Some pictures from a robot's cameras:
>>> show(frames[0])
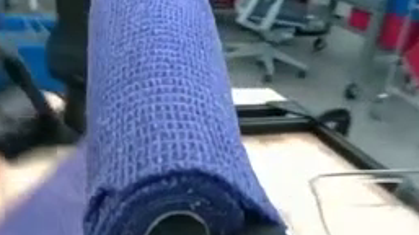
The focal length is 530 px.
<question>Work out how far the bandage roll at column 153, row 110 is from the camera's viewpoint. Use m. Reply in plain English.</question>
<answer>Around 0.10 m.</answer>
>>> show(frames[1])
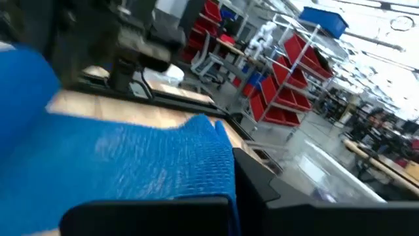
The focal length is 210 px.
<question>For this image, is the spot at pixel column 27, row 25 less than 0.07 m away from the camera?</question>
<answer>no</answer>
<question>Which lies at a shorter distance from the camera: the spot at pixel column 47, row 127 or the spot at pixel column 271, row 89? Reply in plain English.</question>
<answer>Pretty sure it's the spot at pixel column 47, row 127.</answer>
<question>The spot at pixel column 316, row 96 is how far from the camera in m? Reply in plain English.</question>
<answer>Estimated at 3.58 m.</answer>
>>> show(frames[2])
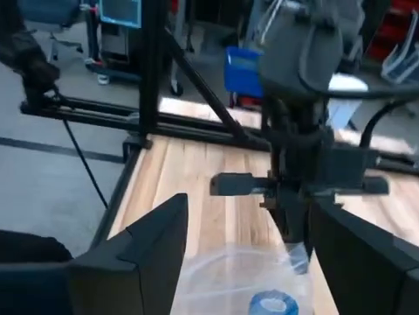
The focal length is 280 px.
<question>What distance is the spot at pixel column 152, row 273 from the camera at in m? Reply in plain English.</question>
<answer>Roughly 0.07 m from the viewpoint.</answer>
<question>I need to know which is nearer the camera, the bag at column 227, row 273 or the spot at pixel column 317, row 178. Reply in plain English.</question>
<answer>The spot at pixel column 317, row 178 is in front.</answer>
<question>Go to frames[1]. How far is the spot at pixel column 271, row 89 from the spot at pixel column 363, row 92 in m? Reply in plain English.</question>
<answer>Somewhere around 2.31 m.</answer>
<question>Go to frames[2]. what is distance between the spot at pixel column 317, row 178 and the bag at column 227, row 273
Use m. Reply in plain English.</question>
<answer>Looks like 0.24 m.</answer>
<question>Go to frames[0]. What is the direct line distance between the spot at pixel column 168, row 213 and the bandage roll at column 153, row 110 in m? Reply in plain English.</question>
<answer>It's about 0.02 m.</answer>
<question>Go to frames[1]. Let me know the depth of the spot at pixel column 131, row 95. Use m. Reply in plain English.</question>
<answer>The camera is 0.53 m from the spot at pixel column 131, row 95.</answer>
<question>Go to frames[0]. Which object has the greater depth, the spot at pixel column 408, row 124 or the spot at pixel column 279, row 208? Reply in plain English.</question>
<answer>The farther one is the spot at pixel column 408, row 124.</answer>
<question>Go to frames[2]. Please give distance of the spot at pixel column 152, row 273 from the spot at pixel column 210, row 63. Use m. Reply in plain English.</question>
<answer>Straight line: 3.01 m.</answer>
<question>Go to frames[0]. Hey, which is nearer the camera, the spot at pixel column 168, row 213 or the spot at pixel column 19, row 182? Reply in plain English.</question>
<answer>The spot at pixel column 168, row 213 is closer to the camera.</answer>
